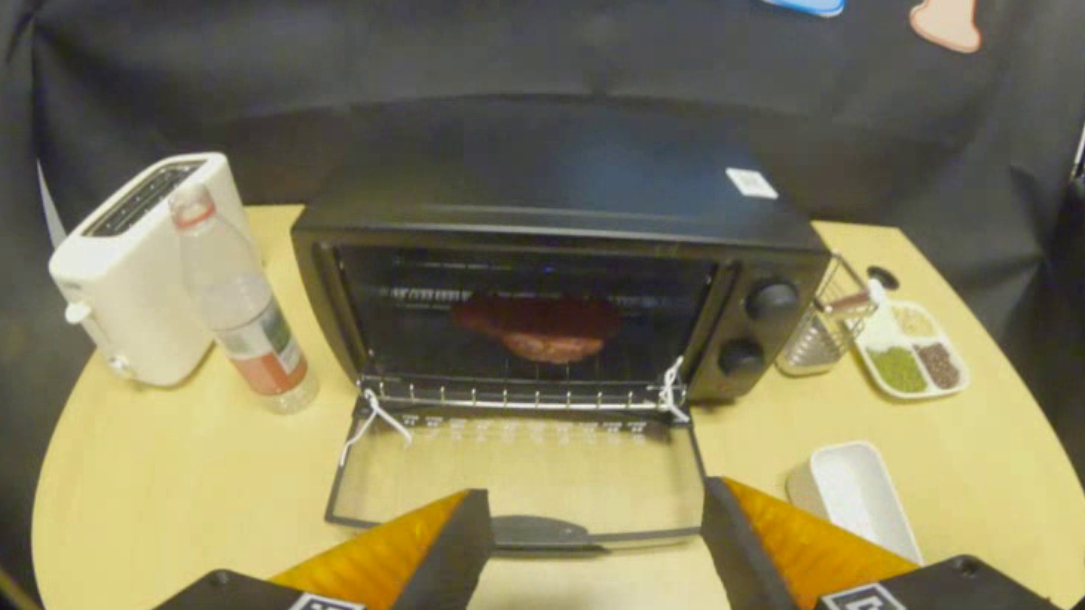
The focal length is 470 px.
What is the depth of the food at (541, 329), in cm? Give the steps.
True size ≈ 12.2 cm
Opposite edges: (459, 326), (615, 332)
Size in pixels = √((615 − 459)² + (332 − 326)²) = 156 px
Distance = focal length × true size / size in pixels = 470 × 12.2 / 156 = 36.8 cm
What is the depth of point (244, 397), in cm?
35.0
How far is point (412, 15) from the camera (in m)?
0.46
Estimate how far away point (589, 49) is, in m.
0.52
